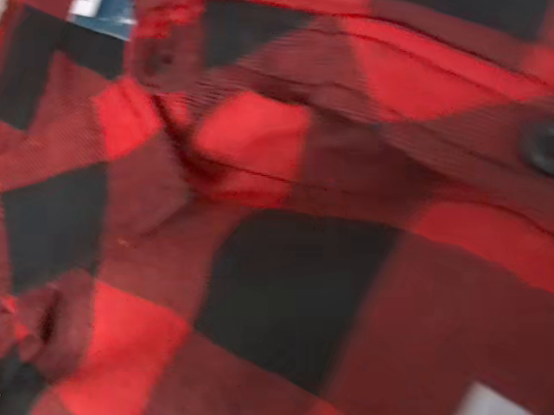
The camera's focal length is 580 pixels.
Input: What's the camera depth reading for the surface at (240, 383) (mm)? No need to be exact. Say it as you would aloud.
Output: One hundred fifty-six millimetres
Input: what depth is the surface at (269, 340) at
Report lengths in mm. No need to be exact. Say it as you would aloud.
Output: One hundred fifty-five millimetres
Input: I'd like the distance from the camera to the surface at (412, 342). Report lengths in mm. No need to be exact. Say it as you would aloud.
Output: One hundred forty-eight millimetres
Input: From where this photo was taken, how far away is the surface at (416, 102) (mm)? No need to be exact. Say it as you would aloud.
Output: One hundred fifty-two millimetres
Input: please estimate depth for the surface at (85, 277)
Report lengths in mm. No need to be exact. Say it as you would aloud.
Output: One hundred seventy-two millimetres
